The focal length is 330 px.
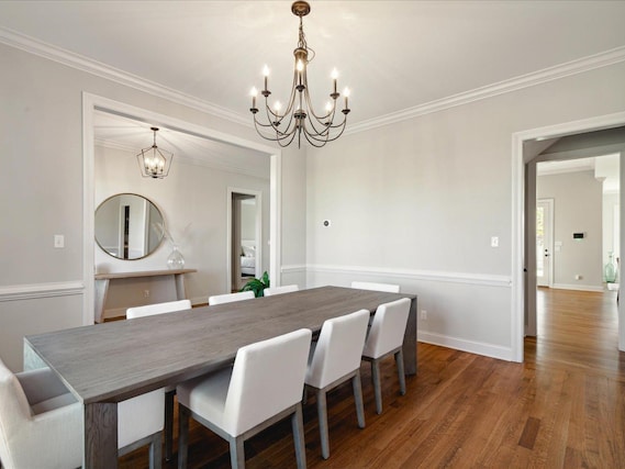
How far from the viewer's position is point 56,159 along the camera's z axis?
104 inches

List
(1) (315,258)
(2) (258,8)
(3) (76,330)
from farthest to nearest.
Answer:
(1) (315,258)
(2) (258,8)
(3) (76,330)

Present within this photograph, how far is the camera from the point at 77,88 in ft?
9.01

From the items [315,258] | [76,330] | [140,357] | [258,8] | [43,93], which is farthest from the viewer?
[315,258]

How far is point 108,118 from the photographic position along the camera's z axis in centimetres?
383

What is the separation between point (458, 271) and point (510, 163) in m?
1.20

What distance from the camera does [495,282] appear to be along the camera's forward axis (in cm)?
335

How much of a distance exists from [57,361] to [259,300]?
1.47m

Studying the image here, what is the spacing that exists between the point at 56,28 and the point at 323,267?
145 inches

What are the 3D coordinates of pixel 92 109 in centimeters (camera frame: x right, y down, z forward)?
(-188, -107, 282)

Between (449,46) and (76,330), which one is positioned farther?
(449,46)

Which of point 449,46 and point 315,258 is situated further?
point 315,258

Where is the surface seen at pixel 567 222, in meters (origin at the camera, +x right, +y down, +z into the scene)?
(5.83, -0.27, 7.71)

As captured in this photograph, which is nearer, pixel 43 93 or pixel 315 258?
pixel 43 93

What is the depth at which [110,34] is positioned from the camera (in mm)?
2447

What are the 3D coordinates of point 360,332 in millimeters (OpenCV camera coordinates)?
(290, 589, 2010)

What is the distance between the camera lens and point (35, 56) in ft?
8.37

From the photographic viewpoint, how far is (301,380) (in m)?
1.62

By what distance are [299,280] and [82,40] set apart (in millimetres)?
3516

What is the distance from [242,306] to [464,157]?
2.78 m

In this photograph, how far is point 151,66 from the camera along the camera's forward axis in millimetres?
2880

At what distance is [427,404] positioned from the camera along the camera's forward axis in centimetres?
240

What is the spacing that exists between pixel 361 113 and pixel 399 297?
2307 millimetres
